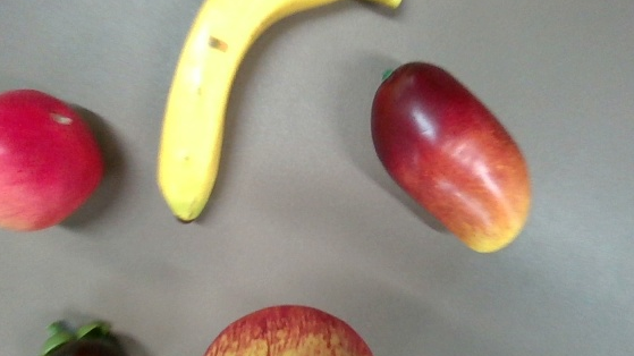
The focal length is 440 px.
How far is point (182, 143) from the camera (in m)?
0.252
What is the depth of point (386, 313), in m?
0.312
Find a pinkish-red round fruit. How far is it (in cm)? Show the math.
Position in the image: (25, 163)
Endpoints: (24, 90), (24, 230)
Apparent size = 230 - 90 = 140 px
Real size: about 7.7 cm
Distance = focal length * real size / apparent size = 440 * 7.7 / 140 = 24.2 cm
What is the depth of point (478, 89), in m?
0.278
